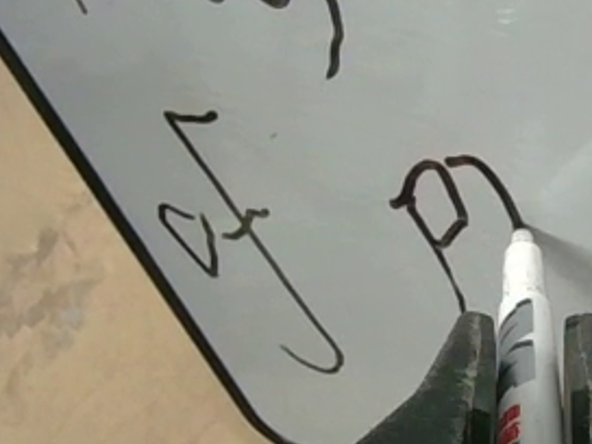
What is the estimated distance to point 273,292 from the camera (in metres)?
0.262

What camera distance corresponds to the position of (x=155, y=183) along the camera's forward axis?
0.260 metres

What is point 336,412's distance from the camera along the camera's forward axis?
0.283 m

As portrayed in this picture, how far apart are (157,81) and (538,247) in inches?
3.83

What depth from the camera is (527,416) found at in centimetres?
11.8

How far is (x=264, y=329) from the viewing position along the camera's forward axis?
275 millimetres

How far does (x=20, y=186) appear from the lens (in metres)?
0.541

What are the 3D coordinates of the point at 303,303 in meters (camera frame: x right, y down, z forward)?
(0.003, 0.022, 0.258)

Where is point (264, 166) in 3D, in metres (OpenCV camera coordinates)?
(-0.006, -0.013, 0.232)

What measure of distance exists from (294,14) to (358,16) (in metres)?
0.015

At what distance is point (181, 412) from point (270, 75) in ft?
0.684

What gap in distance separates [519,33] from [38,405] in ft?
1.097

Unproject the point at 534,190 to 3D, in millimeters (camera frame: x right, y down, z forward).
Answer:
(48, -6, 188)

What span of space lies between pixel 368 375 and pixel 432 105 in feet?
0.320

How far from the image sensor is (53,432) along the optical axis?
431 millimetres

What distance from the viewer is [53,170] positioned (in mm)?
529

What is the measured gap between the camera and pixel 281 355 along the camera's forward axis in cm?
27.9
